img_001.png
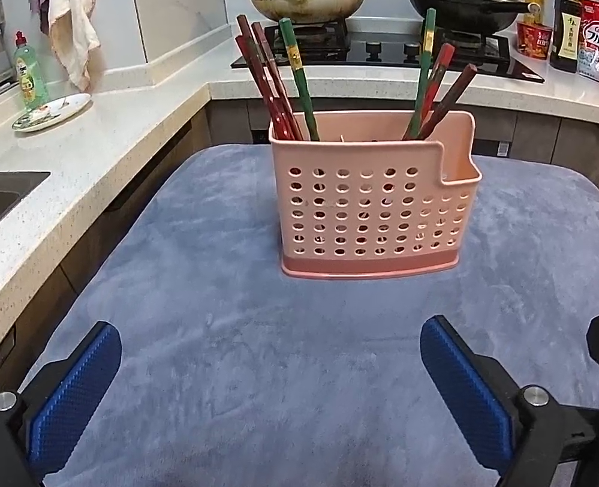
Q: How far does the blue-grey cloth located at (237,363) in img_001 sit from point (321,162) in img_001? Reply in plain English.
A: Around 17.4cm, point to point.
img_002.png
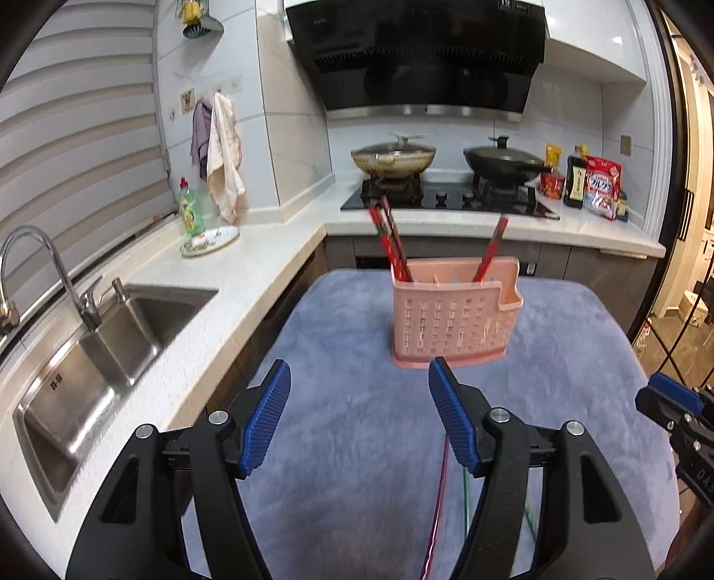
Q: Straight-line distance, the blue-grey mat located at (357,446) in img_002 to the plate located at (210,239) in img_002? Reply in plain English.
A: Looks like 74.9cm.
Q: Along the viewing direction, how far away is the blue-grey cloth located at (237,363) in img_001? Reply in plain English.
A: About 28.8cm.
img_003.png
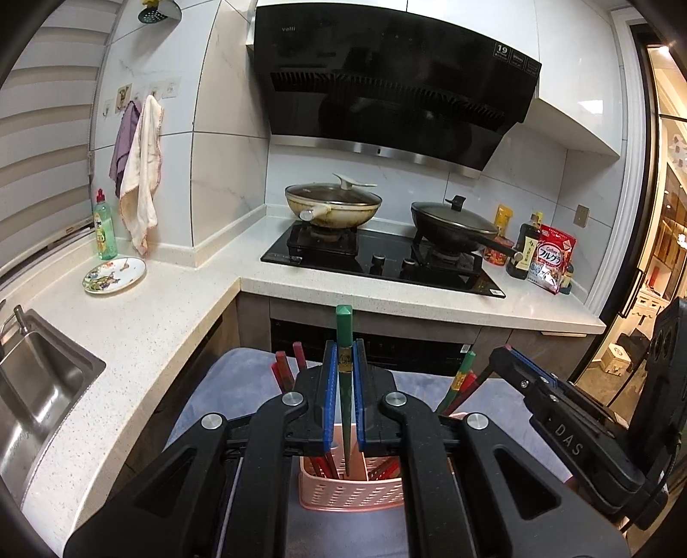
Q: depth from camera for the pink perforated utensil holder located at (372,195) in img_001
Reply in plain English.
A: Roughly 29.6cm from the viewpoint.
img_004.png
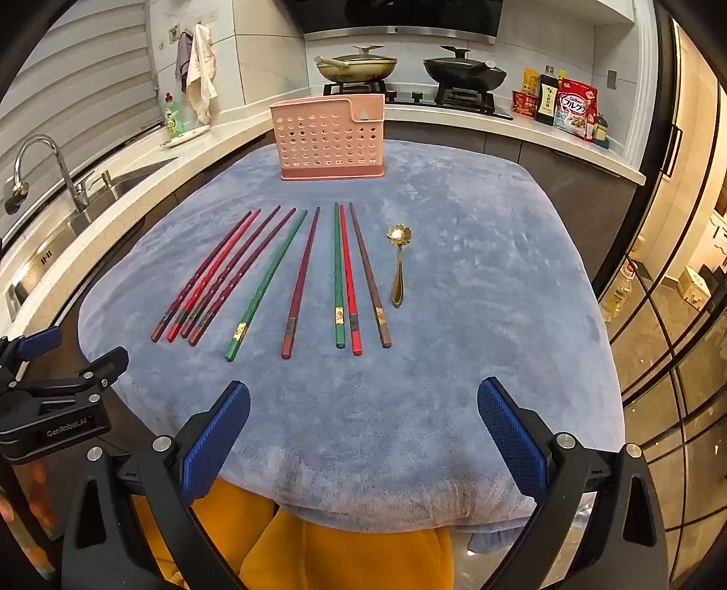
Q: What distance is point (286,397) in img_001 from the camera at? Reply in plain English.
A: It's 26.6cm away.
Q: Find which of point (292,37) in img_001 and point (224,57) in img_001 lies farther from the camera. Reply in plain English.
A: Point (224,57) in img_001 is the farther one.
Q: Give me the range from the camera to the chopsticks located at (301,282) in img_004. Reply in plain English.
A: Roughly 28.0cm from the viewpoint.
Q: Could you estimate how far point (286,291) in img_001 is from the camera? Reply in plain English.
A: Its depth is about 34.7cm.
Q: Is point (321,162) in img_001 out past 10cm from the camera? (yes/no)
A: yes
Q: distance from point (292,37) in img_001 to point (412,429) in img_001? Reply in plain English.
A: It comes to 29.3cm.
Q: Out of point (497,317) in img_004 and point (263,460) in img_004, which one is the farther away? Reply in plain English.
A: Point (497,317) in img_004 is the more distant one.
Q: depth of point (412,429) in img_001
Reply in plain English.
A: Its depth is about 24.0cm.
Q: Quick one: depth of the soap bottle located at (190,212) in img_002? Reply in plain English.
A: 81.3cm.
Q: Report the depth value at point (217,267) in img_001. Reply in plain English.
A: Estimated at 37.3cm.
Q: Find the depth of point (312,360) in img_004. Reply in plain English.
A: The depth is 22.4cm.
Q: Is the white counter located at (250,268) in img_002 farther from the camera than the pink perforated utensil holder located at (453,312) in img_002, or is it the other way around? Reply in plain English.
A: The white counter, by depth.
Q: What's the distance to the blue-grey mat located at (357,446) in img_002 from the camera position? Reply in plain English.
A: 29.1cm from the camera.
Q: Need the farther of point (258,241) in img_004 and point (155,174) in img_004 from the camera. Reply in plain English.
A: point (155,174) in img_004
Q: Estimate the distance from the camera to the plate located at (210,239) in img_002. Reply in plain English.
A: 76.6cm or so.
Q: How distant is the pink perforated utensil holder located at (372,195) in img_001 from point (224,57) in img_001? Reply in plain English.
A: Close to 78.6cm.
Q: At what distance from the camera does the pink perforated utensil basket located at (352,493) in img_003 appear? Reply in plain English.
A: Close to 19.9cm.
